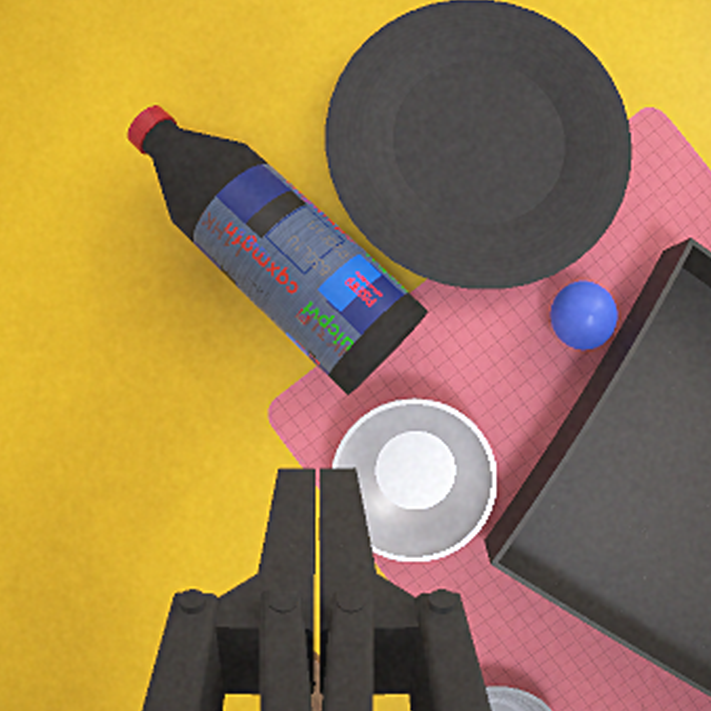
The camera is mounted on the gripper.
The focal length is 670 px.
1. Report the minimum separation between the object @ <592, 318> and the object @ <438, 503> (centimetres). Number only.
7.1
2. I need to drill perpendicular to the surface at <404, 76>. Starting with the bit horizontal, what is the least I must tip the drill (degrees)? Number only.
69
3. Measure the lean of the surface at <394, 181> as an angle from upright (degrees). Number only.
69
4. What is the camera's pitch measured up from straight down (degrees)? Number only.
7
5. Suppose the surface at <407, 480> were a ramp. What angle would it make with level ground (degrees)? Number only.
0
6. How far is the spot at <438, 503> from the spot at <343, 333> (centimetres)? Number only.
13.0
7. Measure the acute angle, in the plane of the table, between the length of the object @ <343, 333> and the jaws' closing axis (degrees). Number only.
44
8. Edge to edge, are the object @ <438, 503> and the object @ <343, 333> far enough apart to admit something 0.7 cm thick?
Yes.
